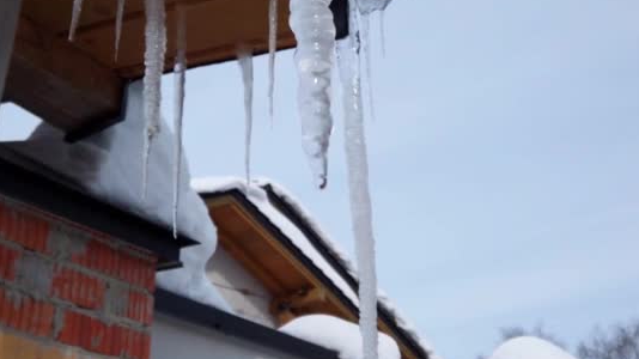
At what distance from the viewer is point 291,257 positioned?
7397 millimetres

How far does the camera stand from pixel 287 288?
788cm

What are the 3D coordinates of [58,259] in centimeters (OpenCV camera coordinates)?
(-59, 18, 187)

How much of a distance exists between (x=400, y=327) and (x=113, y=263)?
611cm

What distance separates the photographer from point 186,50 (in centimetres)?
195

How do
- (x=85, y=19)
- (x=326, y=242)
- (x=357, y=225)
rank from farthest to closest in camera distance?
(x=326, y=242)
(x=85, y=19)
(x=357, y=225)

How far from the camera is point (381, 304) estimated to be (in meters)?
7.83

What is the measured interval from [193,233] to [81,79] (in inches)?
21.3

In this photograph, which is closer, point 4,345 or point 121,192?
point 4,345

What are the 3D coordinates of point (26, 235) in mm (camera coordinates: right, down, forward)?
(-642, 122, 1805)

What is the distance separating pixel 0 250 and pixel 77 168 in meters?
0.34

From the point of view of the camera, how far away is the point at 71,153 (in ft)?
6.67

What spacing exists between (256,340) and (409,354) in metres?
5.15

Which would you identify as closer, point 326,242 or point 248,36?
point 248,36

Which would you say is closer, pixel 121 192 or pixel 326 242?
pixel 121 192

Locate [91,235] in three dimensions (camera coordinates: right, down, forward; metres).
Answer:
(-0.55, 0.13, 1.97)

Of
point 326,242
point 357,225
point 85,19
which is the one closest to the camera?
point 357,225

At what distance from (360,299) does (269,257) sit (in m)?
6.06

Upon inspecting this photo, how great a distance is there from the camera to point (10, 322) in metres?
1.70

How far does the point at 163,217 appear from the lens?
216 cm

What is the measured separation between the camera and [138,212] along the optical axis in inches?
82.5

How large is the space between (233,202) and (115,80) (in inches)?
186

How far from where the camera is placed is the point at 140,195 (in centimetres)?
214
